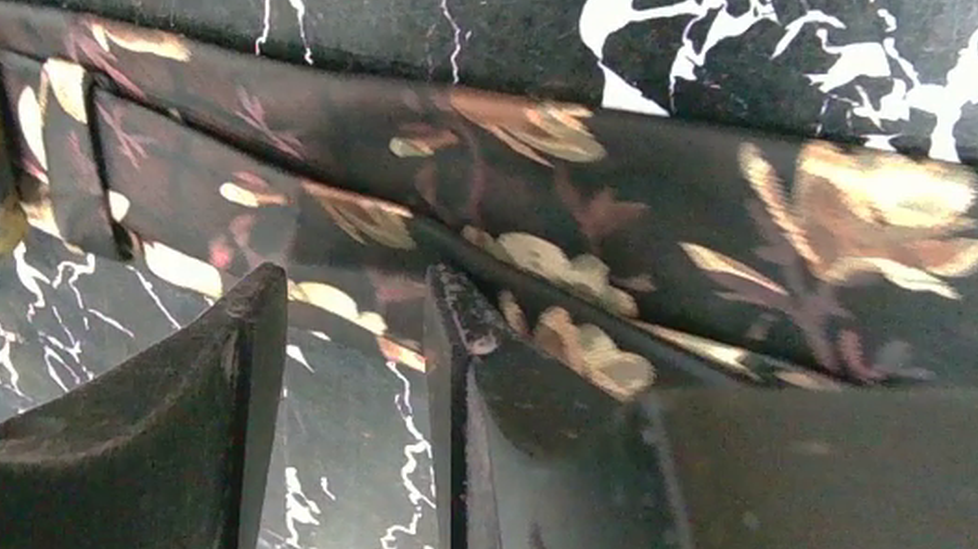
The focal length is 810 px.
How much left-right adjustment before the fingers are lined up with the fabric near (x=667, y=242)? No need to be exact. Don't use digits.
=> Right: five centimetres.
